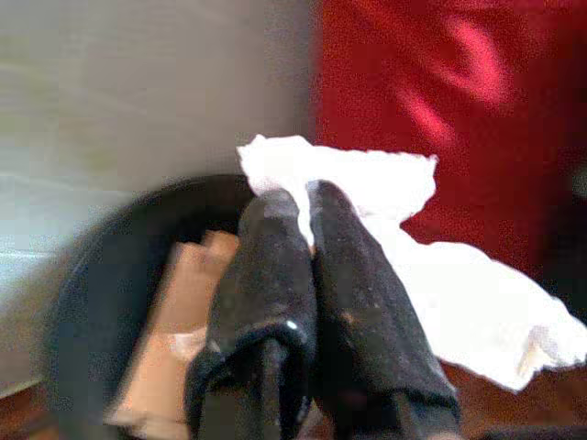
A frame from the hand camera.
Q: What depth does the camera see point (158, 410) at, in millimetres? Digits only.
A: 394
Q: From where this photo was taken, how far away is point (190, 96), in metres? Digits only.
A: 0.348
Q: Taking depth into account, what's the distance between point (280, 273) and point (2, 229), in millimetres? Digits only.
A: 407
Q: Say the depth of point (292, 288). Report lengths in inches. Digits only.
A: 2.2
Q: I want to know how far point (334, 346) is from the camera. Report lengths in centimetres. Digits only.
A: 5.6
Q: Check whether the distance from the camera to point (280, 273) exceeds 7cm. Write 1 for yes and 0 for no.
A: 0
